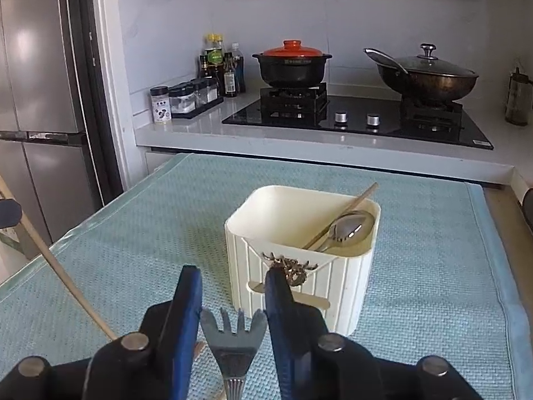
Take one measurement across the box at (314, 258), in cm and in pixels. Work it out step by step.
Actual size ≈ 15.3 cm
Endpoints: (226, 241), (370, 269)
Size in pixels = √((370 - 226)² + (269 - 241)²) = 147 px
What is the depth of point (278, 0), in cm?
120.6
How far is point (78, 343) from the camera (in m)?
0.375
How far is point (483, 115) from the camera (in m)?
0.959
